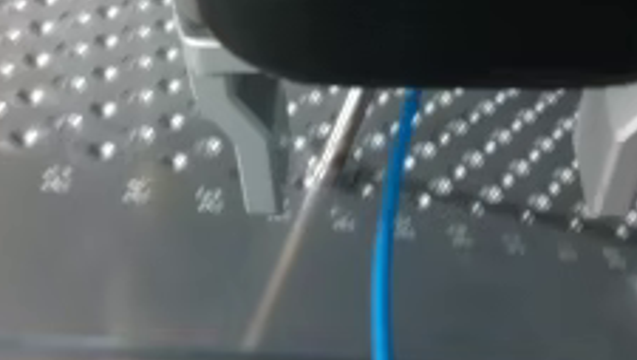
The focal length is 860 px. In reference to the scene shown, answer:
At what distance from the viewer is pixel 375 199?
0.882 feet

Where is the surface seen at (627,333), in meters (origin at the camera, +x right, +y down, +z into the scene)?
(0.093, 0.046, 0.257)

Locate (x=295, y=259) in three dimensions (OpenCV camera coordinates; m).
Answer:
(-0.006, 0.021, 0.234)

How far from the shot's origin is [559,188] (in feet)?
1.027

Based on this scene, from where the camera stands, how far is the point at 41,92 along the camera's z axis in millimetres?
256

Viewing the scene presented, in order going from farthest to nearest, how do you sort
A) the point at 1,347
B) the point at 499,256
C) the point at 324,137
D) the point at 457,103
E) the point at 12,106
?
the point at 457,103, the point at 324,137, the point at 499,256, the point at 12,106, the point at 1,347

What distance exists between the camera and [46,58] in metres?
0.272

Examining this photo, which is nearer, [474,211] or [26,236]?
[26,236]

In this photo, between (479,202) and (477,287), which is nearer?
(477,287)

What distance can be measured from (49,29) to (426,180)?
0.133 meters

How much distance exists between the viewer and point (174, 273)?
0.705ft

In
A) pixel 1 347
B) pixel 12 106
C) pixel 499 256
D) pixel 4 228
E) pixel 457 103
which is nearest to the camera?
pixel 1 347

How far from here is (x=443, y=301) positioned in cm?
24.0

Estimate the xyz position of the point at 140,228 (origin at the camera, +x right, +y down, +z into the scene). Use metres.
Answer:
(-0.045, 0.012, 0.224)

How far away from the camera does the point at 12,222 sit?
8.31 inches

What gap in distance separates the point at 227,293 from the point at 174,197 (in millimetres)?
36

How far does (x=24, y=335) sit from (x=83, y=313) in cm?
1.4

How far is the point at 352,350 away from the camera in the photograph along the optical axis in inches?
8.40

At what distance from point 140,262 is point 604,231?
0.549 ft

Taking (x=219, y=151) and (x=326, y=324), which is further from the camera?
(x=219, y=151)

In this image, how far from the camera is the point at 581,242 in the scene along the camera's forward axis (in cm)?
28.9

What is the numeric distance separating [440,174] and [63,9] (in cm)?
14.0

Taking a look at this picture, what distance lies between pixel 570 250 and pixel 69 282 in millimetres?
162
